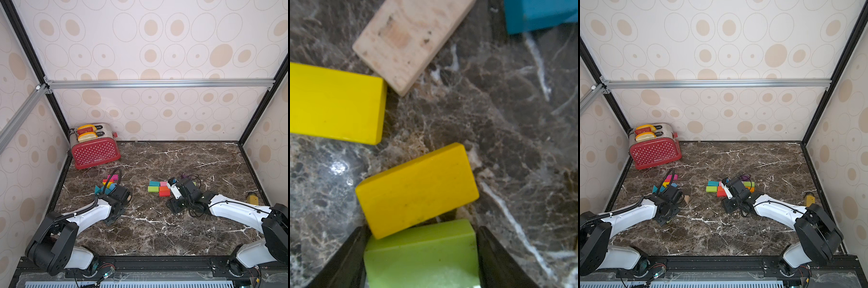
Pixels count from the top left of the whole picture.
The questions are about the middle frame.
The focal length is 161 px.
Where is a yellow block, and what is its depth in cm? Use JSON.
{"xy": [416, 189], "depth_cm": 8.3}
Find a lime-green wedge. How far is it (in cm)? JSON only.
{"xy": [421, 262], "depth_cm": 8.2}
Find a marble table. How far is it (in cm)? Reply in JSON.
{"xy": [516, 112], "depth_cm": 9.4}
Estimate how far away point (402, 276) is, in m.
0.083
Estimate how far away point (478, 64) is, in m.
0.090
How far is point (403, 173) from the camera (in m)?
0.081
